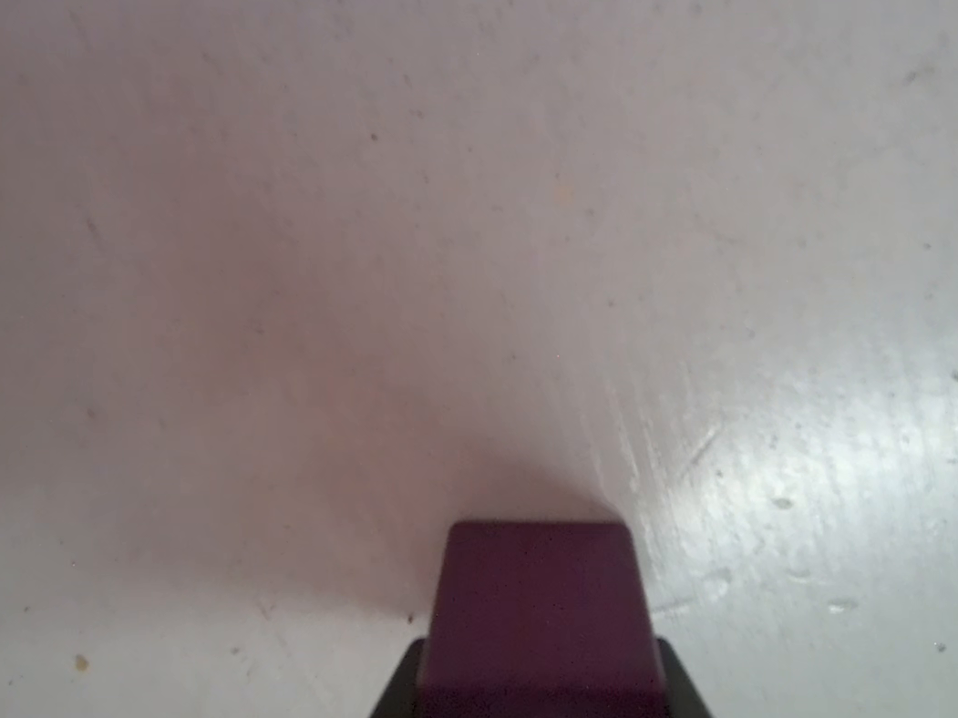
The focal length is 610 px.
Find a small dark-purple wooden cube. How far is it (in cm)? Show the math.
Position in the image: (540, 669)
Edge pixels: (419, 685), (664, 685)
Apparent size = 664 - 419 = 245 px
Physical size: about 3.0 cm
Distance = focal length * physical size / apparent size = 610 * 3.0 / 245 = 7.5 cm
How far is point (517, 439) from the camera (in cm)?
9.4
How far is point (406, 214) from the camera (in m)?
0.08
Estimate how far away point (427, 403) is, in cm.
9.2
